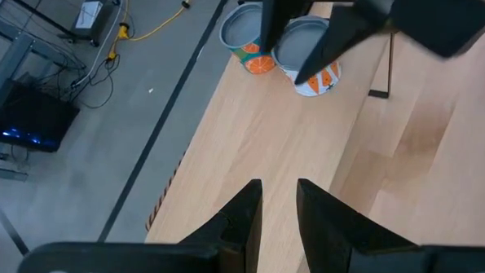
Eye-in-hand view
claw alignment to the can at pixel (239,34): Left: 1.1 inches / up: 2.8 inches.
fingers to the can at pixel (239,34) forward along the gripper's pointing direction: 9.8 inches.
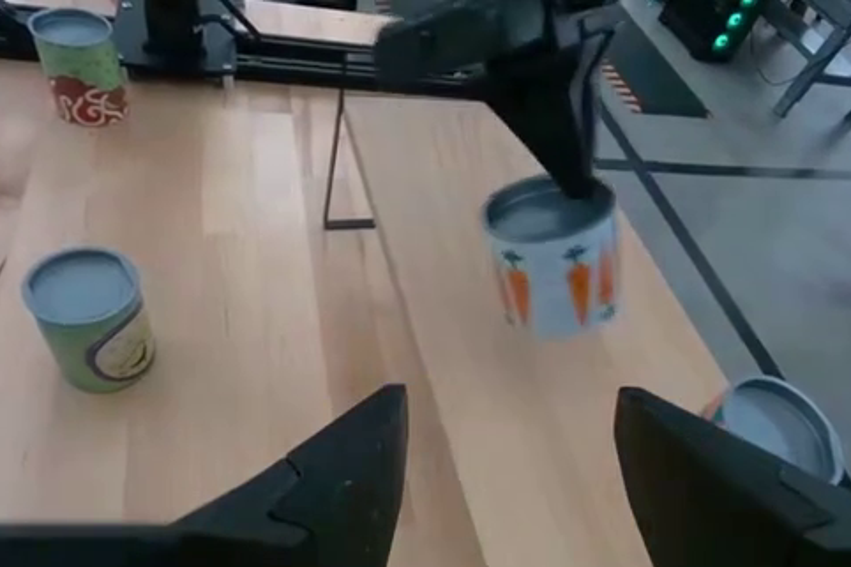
fingers to the carrot can at pixel (553,232) forward along the gripper's pointing direction: 7.0 inches.
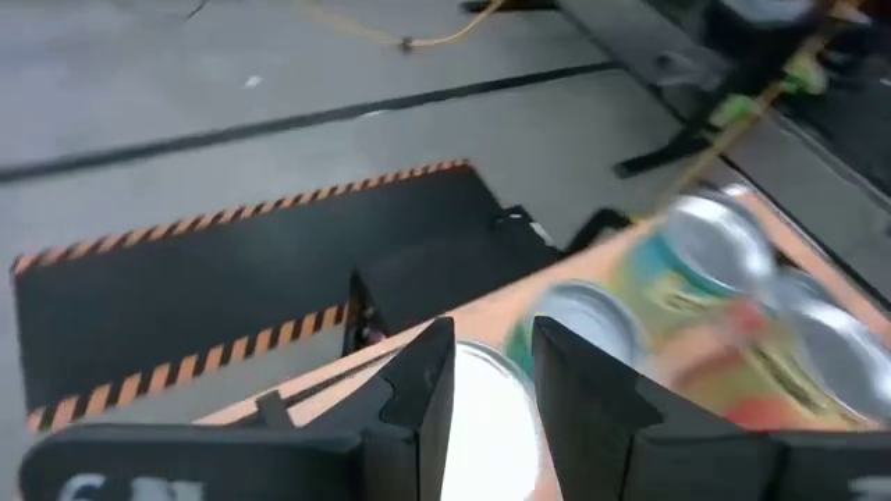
fingers to the can at pixel (698,265) forward along the gripper's pointing direction: 5.4 inches.
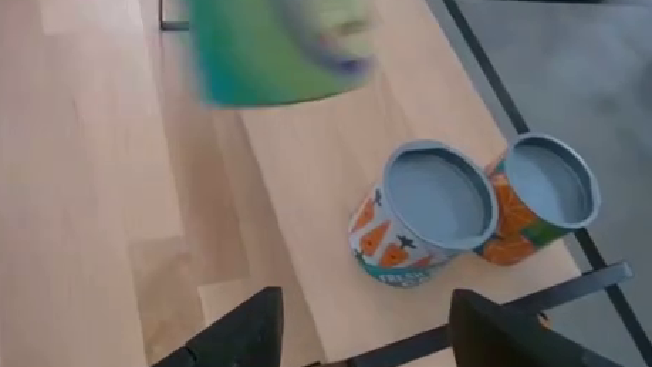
fingers to the green can at pixel (279,30) forward along the gripper's pointing direction: 2.1 inches.
